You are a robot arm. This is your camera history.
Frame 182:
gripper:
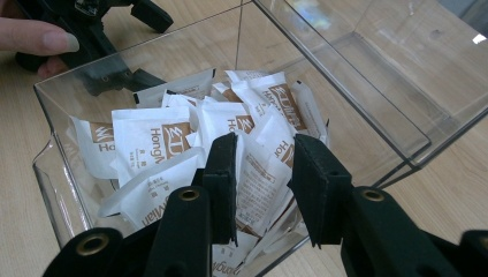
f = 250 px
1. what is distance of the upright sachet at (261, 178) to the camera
About 6.3 inches.
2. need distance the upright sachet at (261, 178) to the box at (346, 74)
About 3.2 inches.
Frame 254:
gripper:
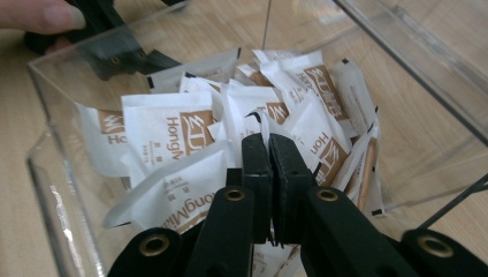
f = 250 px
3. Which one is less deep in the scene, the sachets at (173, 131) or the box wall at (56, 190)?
The box wall.
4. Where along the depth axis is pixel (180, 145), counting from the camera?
About 5.3 inches.
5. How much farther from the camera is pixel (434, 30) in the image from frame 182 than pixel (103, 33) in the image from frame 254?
4.1 inches.
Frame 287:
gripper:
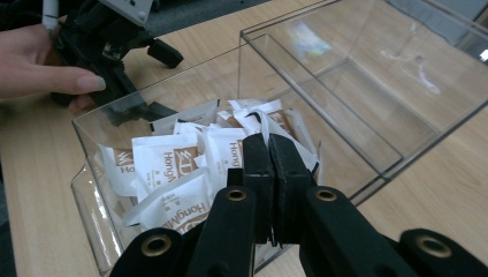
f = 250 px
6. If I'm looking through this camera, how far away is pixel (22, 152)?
About 10.3 inches.
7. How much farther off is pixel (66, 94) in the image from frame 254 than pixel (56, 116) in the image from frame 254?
About 1.0 inches.
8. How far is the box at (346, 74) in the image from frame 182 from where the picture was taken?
About 5.7 inches.
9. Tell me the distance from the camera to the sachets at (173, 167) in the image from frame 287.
About 7.4 inches.
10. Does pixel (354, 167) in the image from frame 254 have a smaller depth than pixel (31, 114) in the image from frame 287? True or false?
True.
